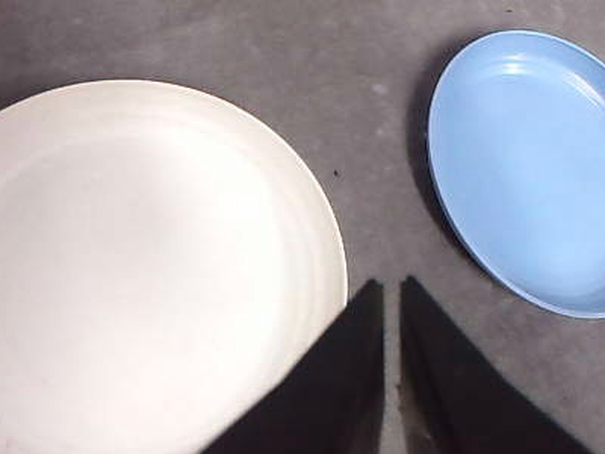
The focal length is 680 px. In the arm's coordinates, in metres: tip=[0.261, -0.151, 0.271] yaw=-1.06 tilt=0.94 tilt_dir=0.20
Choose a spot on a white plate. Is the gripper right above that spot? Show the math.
White plate: at (124, 253)
Going straight down, the gripper lands at: (194, 443)
Error right in the picture ≈ -0.047 m
Error up in the picture ≈ 0.084 m
Picture right, in the arm's axes = (cos(yaw), sin(yaw)) = (cos(-1.06), sin(-1.06)) = (0.489, -0.872)
Picture up, in the arm's axes = (-sin(yaw), cos(yaw)) = (0.872, 0.489)
Move = error right * picture right + error up * picture up = -0.047 * (0.489, -0.872) + 0.084 * (0.872, 0.489) = (0.050, 0.082) m
Target = tip + move = (0.261, -0.151) + (0.050, 0.082) = (0.311, -0.069) m
Distance to move = sqrt(0.050^2 + 0.082^2) = 0.096 m
Lined up (within 0.02 m)? 0.096 >= 0.02, so no
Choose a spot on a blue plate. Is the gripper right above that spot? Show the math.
Blue plate: at (554, 171)
Going straight down, the gripper lands at: (194, 443)
Error right in the picture ≈ 0.216 m
Error up in the picture ≈ 0.177 m
Picture right, in the arm's axes = (cos(yaw), sin(yaw)) = (cos(-1.06), sin(-1.06)) = (0.489, -0.872)
Picture up, in the arm's axes = (-sin(yaw), cos(yaw)) = (0.872, 0.489)
Move = error right * picture right + error up * picture up = 0.216 * (0.489, -0.872) + 0.177 * (0.872, 0.489) = (0.260, -0.102) m
Target = tip + move = (0.261, -0.151) + (0.260, -0.102) = (0.521, -0.253) m
Distance to move = sqrt(0.260^2 + (-0.102)^2) = 0.279 m
Lined up (within 0.02 m)? 0.279 >= 0.02, so no
